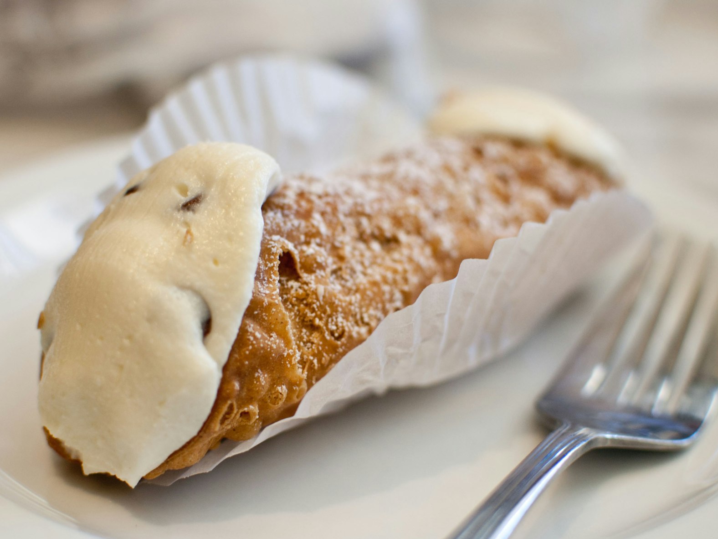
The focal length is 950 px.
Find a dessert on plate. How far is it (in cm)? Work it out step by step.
Location: (279, 275)
Edges: (43, 397), (585, 121)
Size in the image = √((585 − 43)² + (397 − 121)²) = 608 px
Actual size ≈ 7.7 cm
Distance from the camera = focal length × actual size ÷ size in the image = 950 × 7.7 ÷ 608 = 12.0 cm
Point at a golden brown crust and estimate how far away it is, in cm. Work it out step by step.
Location: (368, 260)
Edges: (58, 444), (547, 146)
Size in the image = √((547 − 58)² + (444 − 146)²) = 573 px
Actual size ≈ 8.0 cm
Distance from the camera = focal length × actual size ÷ size in the image = 950 × 8.0 ÷ 573 = 13.3 cm
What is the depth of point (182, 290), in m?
0.114
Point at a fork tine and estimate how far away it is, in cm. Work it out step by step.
Location: (670, 326)
Edges: (638, 405), (703, 245)
Size in the image = √((703 − 638)² + (405 − 245)²) = 173 px
Actual size ≈ 2.8 cm
Distance from the camera = focal length × actual size ÷ size in the image = 950 × 2.8 ÷ 173 = 15.4 cm
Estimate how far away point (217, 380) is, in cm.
11.4
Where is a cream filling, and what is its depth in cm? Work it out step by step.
Location: (152, 308)
Edges: (84, 471), (226, 145)
Size in the image = √((226 − 84)² + (471 − 145)²) = 356 px
Actual size ≈ 4.3 cm
Distance from the camera = focal length × actual size ÷ size in the image = 950 × 4.3 ÷ 356 = 11.5 cm
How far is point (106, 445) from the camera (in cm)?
11.4
